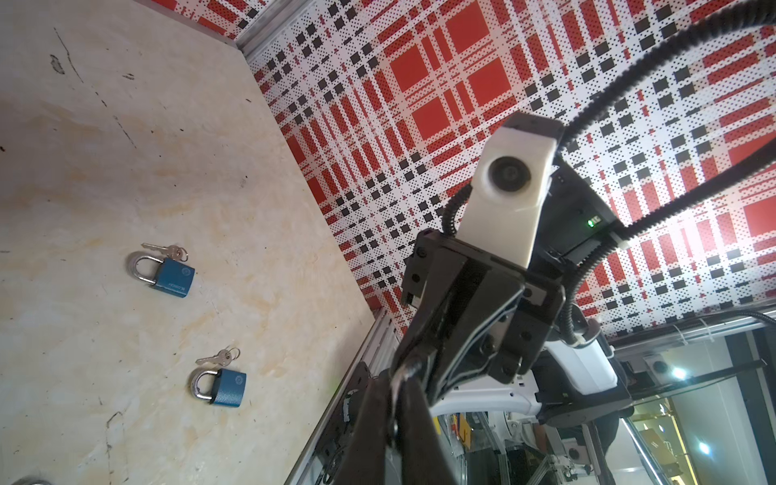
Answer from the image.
**Once the photo is flipped left to right, which side of the frame holds the blue padlock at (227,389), right or left?
(A) left
(B) right**
B

**Which side of the blue padlock is its far side from the gripper, left or right, as the camera sees it?
(A) left
(B) right**
A

